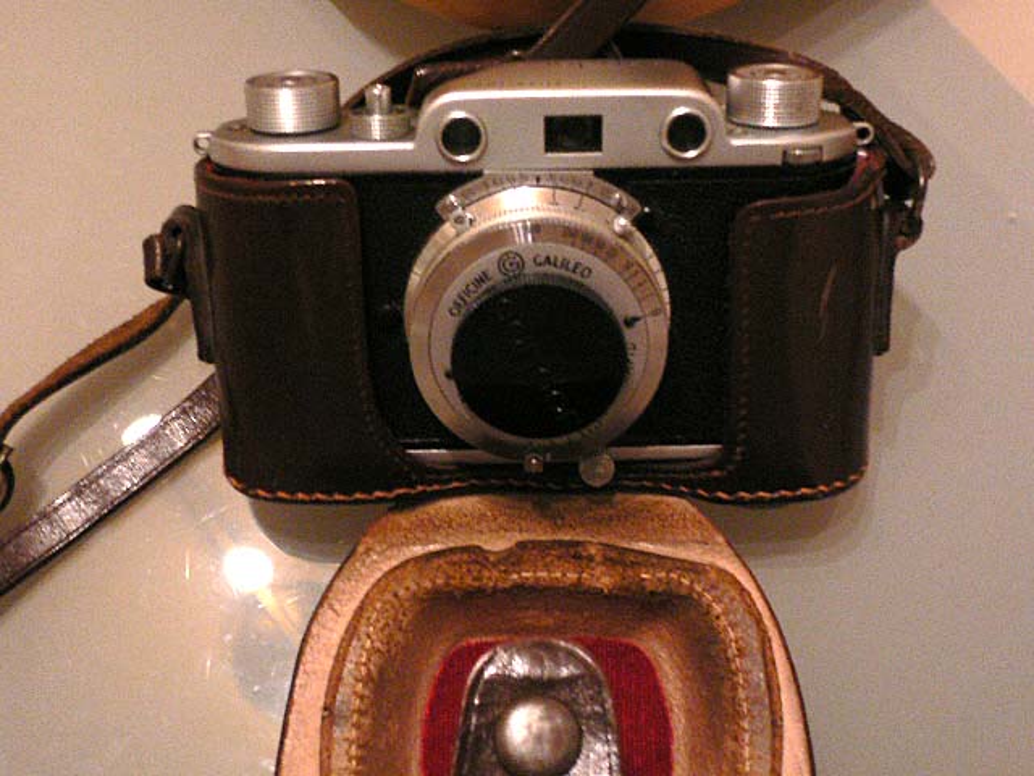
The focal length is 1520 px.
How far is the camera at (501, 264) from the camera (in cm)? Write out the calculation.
Opposite edges: (164, 237), (918, 237)
True size ~ 15.1 cm
Apparent size = 918 - 164 = 754 px
Depth = focal length * true size / apparent size = 1520 * 15.1 / 754 = 30.4 cm
